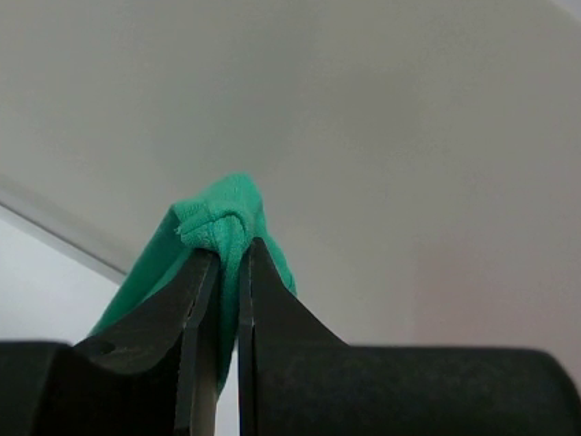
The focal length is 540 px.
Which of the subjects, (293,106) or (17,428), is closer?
(17,428)

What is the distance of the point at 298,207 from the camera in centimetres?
60.4

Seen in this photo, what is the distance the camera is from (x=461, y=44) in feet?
1.48

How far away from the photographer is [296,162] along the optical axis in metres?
0.56

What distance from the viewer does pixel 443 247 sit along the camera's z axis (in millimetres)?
605

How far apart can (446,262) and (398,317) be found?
4.51 inches

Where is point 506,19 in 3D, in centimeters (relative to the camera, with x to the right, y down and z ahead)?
(17.4, -16.0, 43.4)

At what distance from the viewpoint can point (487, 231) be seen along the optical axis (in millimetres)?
578

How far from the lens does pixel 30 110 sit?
580 mm

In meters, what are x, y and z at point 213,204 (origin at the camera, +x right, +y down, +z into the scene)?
(-0.019, -0.003, 0.132)

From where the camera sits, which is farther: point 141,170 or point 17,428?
point 141,170

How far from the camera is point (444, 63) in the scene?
0.47 metres

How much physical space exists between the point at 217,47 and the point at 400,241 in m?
0.29

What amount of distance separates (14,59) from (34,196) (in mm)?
199

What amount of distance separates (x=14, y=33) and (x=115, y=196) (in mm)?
219

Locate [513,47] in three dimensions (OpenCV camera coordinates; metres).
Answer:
(0.184, -0.142, 0.447)

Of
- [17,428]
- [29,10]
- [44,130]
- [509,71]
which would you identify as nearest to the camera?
[17,428]

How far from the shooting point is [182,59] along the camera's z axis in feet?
1.66

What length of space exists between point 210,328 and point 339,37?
0.41 meters

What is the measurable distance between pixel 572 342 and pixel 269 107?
0.46 meters

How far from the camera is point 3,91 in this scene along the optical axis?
0.57 metres

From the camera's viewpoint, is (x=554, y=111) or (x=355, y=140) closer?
(x=554, y=111)

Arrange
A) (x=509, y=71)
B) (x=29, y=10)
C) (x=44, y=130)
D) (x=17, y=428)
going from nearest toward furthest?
1. (x=17, y=428)
2. (x=509, y=71)
3. (x=29, y=10)
4. (x=44, y=130)
